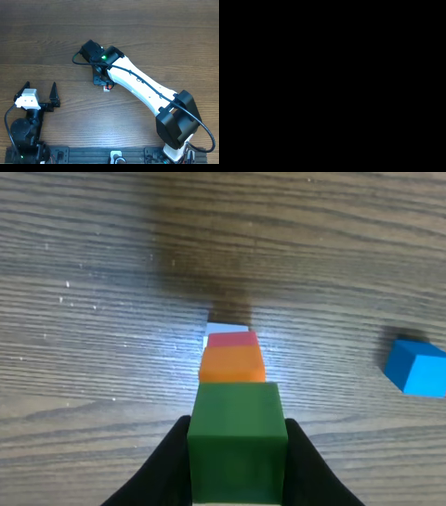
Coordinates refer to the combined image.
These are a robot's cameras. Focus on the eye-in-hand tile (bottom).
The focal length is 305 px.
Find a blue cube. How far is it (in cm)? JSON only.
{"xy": [420, 367], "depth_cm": 17.5}
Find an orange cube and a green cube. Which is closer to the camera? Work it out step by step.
Orange cube: pixel (232, 366), depth ≈ 12.5 cm
Green cube: pixel (237, 442), depth ≈ 8.2 cm
Compare the depths: 8.2 < 12.5
Answer: green cube
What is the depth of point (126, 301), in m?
0.185
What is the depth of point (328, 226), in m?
0.172
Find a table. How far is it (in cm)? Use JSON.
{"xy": [50, 283], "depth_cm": 18.0}
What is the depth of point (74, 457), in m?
0.225
